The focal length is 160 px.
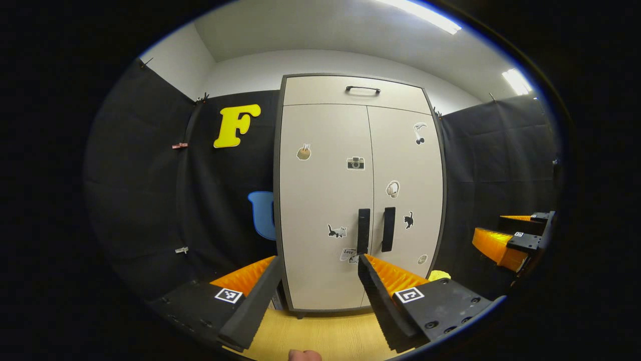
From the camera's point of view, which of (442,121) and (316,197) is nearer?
(316,197)

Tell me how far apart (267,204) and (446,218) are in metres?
1.120

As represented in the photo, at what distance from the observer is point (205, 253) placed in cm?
70.6

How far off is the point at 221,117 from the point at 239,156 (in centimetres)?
33.3

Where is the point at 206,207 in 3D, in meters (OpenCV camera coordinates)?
(-0.637, 0.158, 0.728)

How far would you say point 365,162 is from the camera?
416 mm

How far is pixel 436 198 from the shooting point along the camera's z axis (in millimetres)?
412

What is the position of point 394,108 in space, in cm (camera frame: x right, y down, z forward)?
(24.4, -27.4, 42.5)

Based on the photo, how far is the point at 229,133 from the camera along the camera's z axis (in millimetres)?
770

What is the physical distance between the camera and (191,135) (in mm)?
695

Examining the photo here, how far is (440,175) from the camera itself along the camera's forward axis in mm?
414

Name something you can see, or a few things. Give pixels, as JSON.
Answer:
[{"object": "black cloth wall", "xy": [150, 200]}, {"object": "light wood floor", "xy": [320, 336]}]

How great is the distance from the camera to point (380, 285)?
86mm

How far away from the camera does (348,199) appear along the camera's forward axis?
1.355 feet

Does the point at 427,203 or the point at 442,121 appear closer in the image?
the point at 427,203

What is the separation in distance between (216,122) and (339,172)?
85.1 cm

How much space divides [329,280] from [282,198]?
0.322 m
